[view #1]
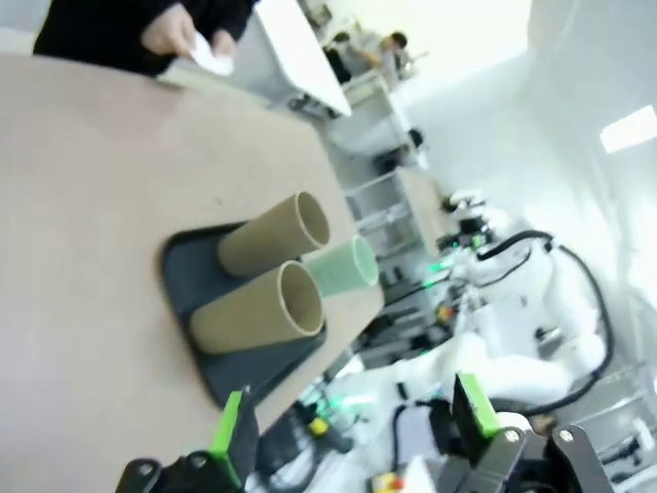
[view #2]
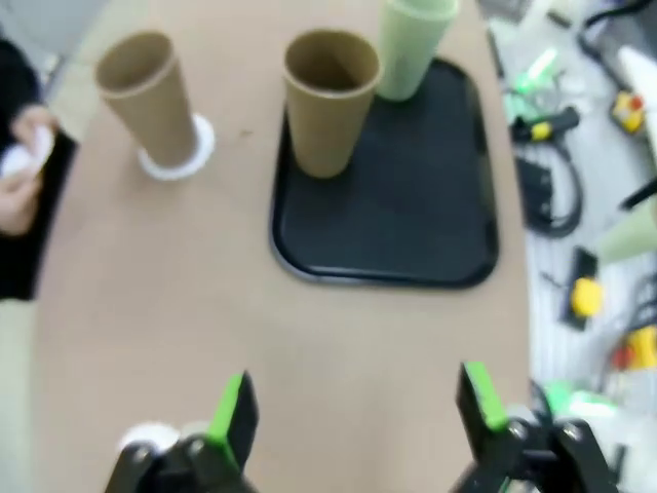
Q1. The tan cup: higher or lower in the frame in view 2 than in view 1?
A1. higher

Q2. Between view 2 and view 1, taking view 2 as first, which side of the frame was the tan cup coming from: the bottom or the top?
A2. the top

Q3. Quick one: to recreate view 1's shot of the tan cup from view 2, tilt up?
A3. yes

